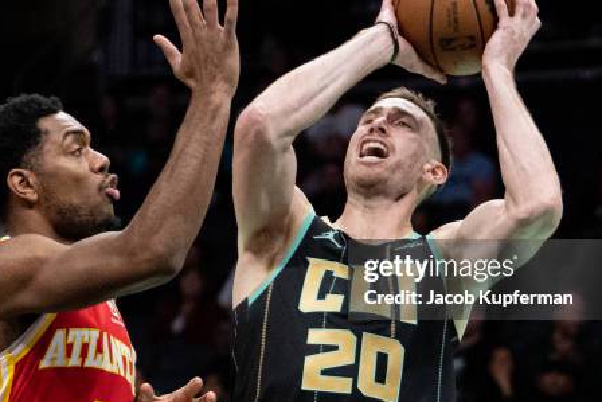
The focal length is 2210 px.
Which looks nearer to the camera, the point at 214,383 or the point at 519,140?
the point at 519,140

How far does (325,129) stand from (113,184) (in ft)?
36.9

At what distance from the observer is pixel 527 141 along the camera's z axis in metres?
6.33

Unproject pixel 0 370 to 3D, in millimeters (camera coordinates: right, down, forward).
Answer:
(-806, 454, 5935)

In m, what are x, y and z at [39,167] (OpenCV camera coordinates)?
(-0.75, -0.10, 6.34)

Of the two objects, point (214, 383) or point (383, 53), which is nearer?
point (383, 53)

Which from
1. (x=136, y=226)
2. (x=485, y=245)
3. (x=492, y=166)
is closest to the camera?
(x=136, y=226)

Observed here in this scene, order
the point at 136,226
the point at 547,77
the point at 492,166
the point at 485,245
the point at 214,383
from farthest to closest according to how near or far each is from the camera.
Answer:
the point at 547,77 → the point at 492,166 → the point at 214,383 → the point at 485,245 → the point at 136,226

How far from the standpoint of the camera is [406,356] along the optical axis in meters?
6.14

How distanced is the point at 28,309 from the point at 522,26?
1.92 meters

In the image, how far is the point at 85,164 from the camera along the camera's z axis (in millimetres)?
6410

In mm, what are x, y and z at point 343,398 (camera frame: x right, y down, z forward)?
(115, 535, 6007)

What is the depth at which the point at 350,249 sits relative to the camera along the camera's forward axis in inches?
253

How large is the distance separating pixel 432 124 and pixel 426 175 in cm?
23

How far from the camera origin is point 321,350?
20.0 feet

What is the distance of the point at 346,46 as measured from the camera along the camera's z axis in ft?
21.5

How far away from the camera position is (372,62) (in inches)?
260

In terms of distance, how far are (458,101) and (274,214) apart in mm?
12496

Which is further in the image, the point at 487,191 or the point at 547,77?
the point at 547,77

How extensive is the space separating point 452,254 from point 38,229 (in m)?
1.19

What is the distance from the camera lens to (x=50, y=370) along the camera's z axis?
5.99 meters

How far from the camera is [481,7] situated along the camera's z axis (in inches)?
275

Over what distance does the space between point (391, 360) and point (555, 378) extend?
6.90 m
